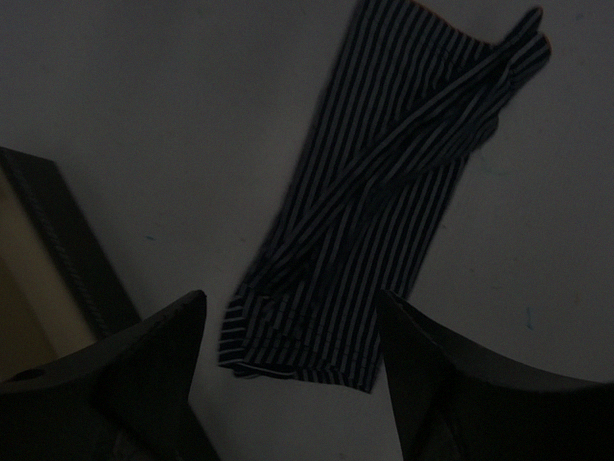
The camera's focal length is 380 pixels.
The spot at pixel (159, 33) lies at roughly 0.25 m from the camera.
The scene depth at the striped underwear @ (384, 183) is 0.25 m.
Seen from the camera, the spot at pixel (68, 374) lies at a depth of 0.07 m.
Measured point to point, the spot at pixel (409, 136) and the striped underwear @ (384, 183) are 0.04 m apart.
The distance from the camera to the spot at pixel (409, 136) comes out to 0.25 m.
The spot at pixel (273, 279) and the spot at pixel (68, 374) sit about 0.18 m from each other.
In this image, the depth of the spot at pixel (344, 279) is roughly 0.25 m.
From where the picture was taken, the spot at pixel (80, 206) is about 0.25 m away.
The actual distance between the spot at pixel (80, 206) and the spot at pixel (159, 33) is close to 0.13 m.
